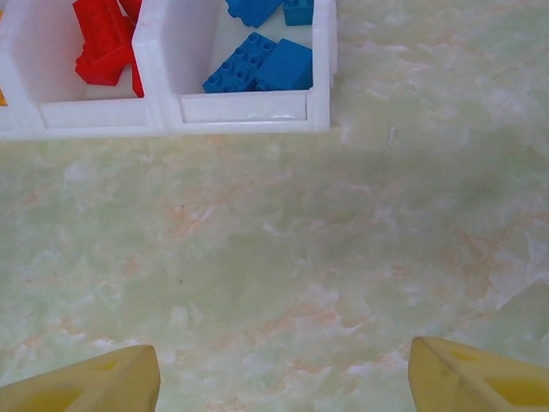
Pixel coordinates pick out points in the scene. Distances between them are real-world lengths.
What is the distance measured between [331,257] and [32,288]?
0.234 metres

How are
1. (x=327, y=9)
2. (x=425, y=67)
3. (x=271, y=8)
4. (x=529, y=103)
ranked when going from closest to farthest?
(x=327, y=9), (x=529, y=103), (x=425, y=67), (x=271, y=8)

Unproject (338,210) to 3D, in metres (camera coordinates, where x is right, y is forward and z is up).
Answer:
(0.045, 0.265, -0.003)

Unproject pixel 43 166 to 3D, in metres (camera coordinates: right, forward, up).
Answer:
(-0.206, 0.334, 0.035)

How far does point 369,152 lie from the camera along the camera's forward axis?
0.276m

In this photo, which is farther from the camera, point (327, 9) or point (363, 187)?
point (363, 187)

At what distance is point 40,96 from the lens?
0.981ft

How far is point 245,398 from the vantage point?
0.234 meters

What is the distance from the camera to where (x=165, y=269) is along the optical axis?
276mm

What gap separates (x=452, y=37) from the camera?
0.296 meters

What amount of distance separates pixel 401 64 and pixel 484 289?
18.0 cm

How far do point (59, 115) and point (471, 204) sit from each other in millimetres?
312

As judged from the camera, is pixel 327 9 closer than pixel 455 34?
Yes

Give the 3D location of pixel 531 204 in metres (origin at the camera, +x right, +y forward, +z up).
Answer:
(0.166, 0.240, 0.001)

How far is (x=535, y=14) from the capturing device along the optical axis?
28.8 cm

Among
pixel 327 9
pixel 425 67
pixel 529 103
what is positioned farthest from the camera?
pixel 425 67

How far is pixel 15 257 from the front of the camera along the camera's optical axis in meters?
0.306

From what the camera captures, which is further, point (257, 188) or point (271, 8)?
point (271, 8)

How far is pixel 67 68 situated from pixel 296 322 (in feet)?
0.949

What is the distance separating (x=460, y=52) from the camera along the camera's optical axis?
0.290m

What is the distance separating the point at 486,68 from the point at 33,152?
0.389m

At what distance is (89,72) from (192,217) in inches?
6.74

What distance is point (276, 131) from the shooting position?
266 millimetres
